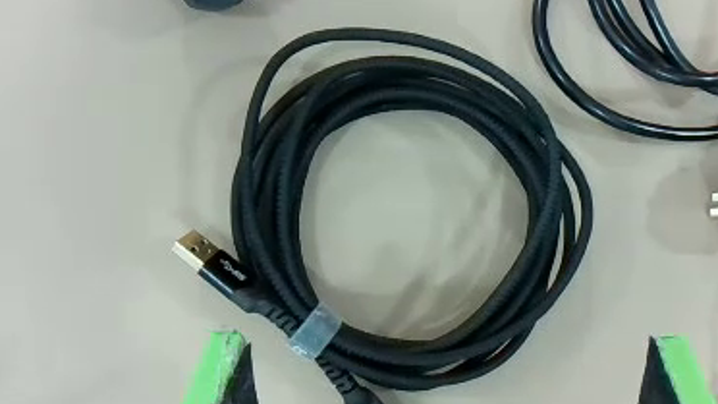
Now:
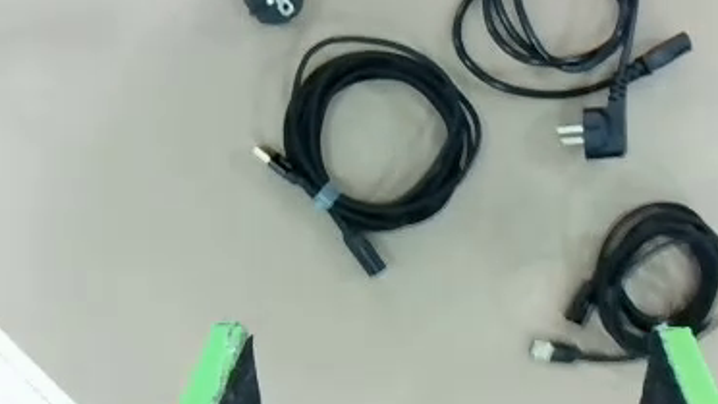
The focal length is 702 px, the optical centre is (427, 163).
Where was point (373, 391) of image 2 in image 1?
out of view
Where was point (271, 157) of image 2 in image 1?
[206, 261]
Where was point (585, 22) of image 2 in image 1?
out of view
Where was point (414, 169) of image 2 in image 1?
[470, 273]
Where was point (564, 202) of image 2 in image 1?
[713, 312]
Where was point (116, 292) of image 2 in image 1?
out of view
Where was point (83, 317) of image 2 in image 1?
out of view
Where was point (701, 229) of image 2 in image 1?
out of view
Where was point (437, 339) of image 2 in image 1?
out of view
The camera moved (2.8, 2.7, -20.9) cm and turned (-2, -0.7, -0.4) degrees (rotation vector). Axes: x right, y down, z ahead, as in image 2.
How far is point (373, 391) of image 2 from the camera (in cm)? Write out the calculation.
In image 1: out of view, so can't triangulate
Estimated depth: about 45.3 cm
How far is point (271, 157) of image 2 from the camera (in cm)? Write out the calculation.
In image 1: (206, 261)
Lens distortion: too large to triangulate
Estimated depth: about 43.2 cm
